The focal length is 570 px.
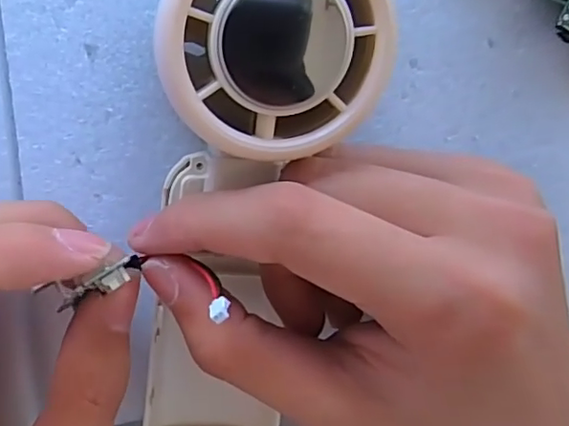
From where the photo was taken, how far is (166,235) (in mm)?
141

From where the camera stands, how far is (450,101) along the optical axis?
0.649ft

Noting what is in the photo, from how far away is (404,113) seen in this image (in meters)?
0.194

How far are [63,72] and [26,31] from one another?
0.054ft

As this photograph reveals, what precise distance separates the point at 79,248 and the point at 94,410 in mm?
44

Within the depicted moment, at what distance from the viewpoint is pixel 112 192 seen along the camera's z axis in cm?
17.3

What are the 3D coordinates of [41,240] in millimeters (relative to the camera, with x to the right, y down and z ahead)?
(-52, 6, 115)

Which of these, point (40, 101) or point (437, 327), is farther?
point (40, 101)

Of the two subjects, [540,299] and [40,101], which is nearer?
[540,299]

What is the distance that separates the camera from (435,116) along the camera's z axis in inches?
7.77

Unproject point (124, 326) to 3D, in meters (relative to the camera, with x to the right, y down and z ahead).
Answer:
(-0.042, 0.030, 0.146)

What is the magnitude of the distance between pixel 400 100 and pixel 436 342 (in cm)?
9.1

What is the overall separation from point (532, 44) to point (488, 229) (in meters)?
0.097

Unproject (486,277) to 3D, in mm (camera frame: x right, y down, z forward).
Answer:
(40, 13, 125)

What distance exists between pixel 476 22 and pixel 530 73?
1.00 inches

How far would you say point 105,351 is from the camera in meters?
0.140

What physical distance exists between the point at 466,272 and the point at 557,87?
0.111 meters

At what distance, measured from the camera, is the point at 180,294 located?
0.146 meters

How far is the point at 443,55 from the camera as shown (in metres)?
0.195

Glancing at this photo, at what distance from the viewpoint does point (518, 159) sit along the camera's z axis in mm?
206
